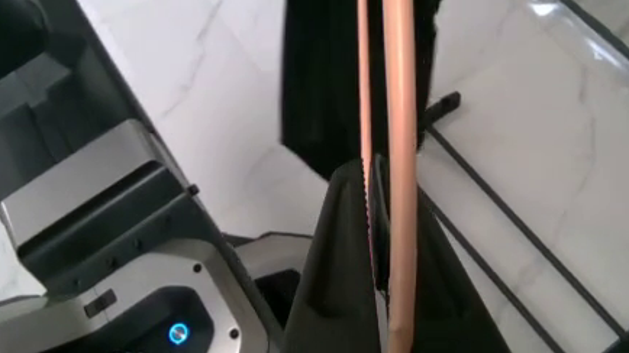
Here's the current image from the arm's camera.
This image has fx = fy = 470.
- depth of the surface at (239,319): 37.1 cm
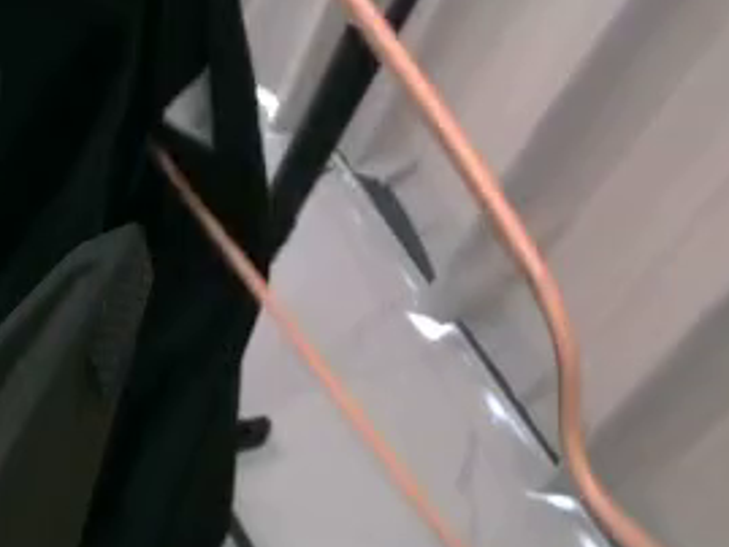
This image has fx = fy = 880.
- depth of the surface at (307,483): 140.1 cm
